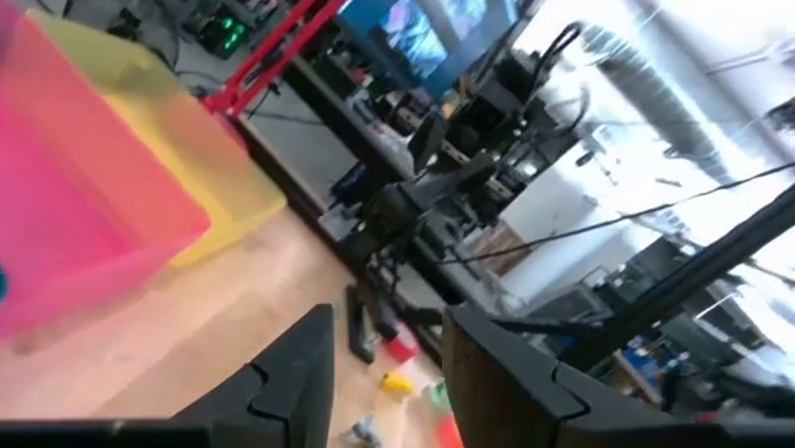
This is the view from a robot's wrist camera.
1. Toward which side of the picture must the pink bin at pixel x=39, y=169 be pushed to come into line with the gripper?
Right
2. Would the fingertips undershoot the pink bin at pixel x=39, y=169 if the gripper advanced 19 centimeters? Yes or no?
Yes
